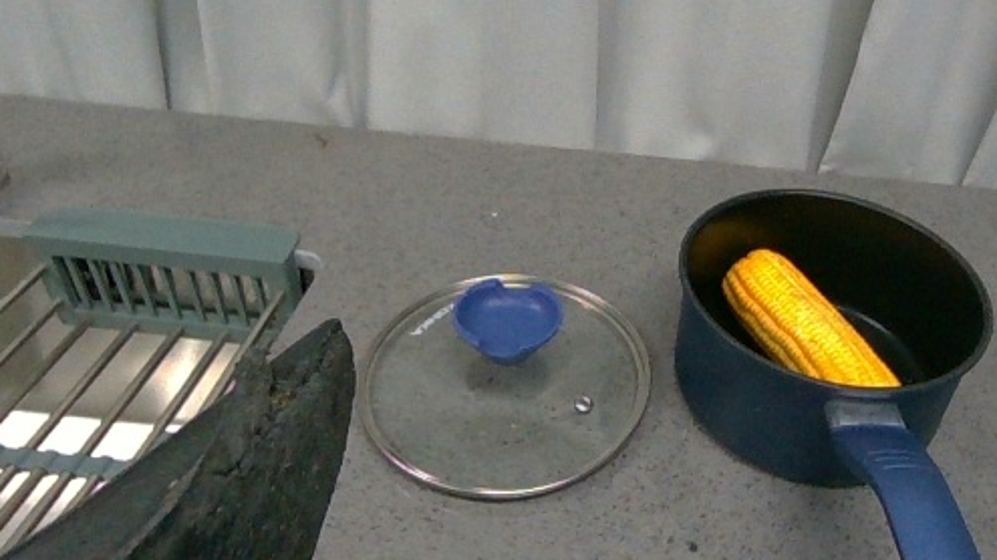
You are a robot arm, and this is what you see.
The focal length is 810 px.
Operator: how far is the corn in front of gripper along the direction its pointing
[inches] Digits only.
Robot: 10.7
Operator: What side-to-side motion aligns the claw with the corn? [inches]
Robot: right: 3.8
